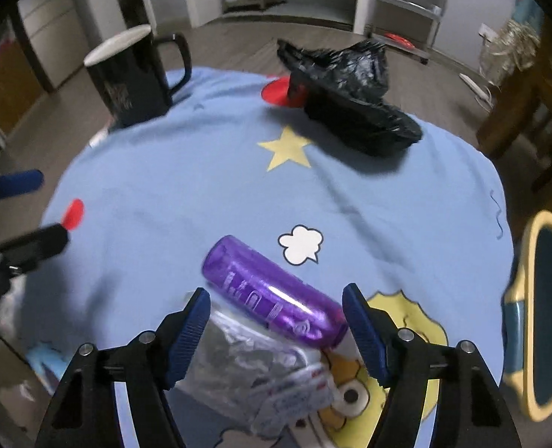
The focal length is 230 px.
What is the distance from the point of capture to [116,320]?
138 millimetres

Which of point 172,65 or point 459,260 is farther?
point 172,65

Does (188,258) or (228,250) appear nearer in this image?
(228,250)

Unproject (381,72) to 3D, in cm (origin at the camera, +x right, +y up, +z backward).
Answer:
(9.8, 14.3, -16.6)

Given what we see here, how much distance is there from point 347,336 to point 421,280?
76 mm

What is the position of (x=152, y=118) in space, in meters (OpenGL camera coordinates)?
(-0.144, 0.125, -0.223)

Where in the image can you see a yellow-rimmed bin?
(548, 314)

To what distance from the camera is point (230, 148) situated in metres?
0.203

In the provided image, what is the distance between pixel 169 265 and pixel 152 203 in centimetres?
6.1

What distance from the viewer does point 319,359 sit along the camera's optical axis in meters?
0.124

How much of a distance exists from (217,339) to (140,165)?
0.591ft

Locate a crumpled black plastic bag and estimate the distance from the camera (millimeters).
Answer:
(348, 91), 160 millimeters

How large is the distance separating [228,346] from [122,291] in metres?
0.097

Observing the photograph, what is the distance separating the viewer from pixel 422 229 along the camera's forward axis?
0.161 meters

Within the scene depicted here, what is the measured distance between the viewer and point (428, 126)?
21.5 cm

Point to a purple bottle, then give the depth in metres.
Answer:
[274, 294], 0.121 metres

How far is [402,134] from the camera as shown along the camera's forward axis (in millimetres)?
147

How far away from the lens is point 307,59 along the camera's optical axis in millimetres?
161

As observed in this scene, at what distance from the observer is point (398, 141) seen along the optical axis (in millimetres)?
160

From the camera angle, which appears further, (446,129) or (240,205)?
(446,129)

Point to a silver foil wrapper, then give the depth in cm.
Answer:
[247,355], 12.2 cm
